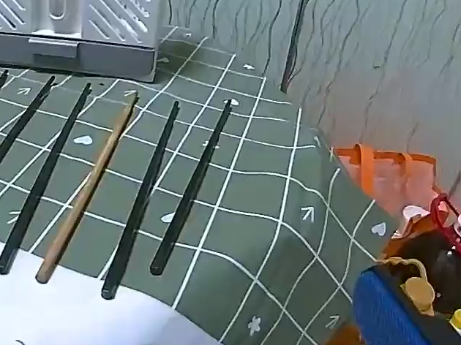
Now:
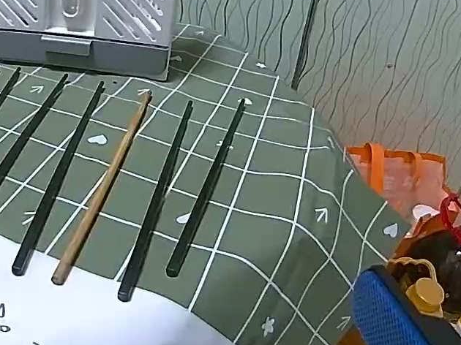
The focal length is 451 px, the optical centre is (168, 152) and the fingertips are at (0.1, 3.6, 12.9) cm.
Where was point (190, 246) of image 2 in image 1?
[174, 244]
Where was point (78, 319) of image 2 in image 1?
[62, 317]
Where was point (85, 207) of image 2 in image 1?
[69, 206]
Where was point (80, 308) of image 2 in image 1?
[64, 305]
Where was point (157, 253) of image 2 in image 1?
[141, 251]
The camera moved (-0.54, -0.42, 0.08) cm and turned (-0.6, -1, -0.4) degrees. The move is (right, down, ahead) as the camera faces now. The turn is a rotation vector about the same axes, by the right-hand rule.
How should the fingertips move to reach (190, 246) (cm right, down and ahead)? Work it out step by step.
In image 1: (174, 244)
Lens distortion: small
Corrected for the turn = (174, 244) rotated by (0.6, 1, 0.4) degrees = (181, 239)
Parallax in x = 181 - 190 = -9 px, too small to triangulate
Depth by eye ≈ 29.1 cm
Right of the camera = (x - centre x) * depth / focal length = (190 - 168) * 29.1 / 451 = 1.4 cm
Down from the camera = (y - centre y) * depth / focal length = (246 - 152) * 29.1 / 451 = 6.1 cm
From the fingertips = (right, down, depth) - fingertips = (1.4, 6.1, 29.1) - (0.1, 3.6, 12.9) = (1.3, 2.5, 16.2) cm
Between the fingers? no
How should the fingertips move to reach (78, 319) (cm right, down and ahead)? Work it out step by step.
In image 1: (62, 317)
Lens distortion: too large to triangulate
Depth by eye ≈ 23.4 cm
Right of the camera ≈ -5.0 cm
Down from the camera ≈ 9.3 cm
From the fingertips = (right, down, depth) - fingertips = (-5.0, 9.3, 23.4) - (0.1, 3.6, 12.9) = (-5.1, 5.7, 10.5) cm
Between the fingers? no
